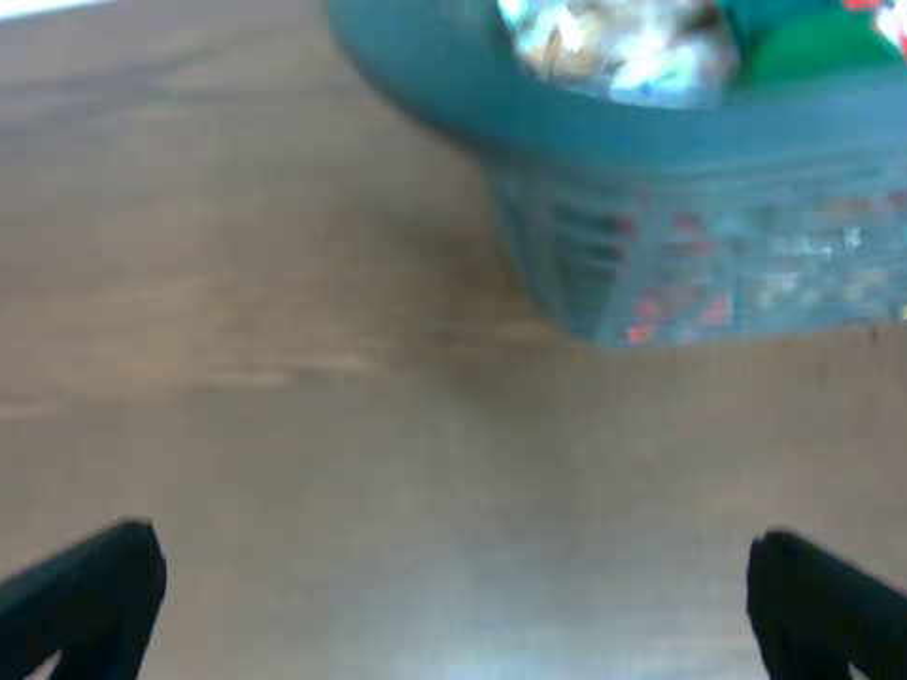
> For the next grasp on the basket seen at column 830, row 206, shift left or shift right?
Right, I think.
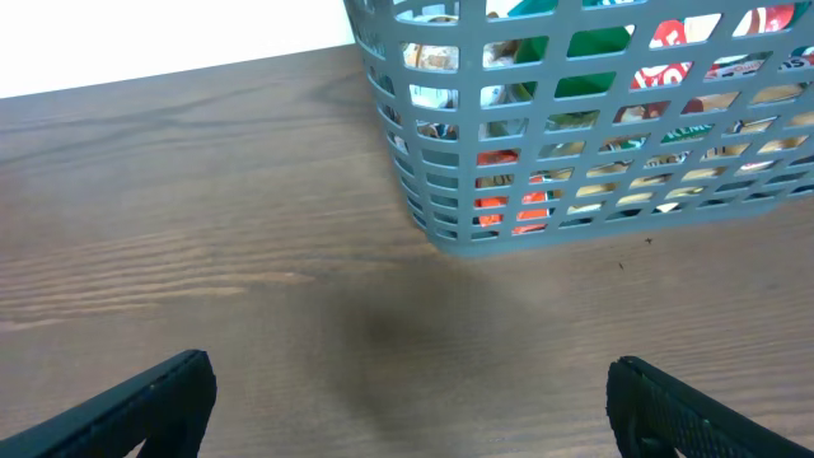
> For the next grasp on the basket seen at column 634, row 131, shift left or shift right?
Right, I think.
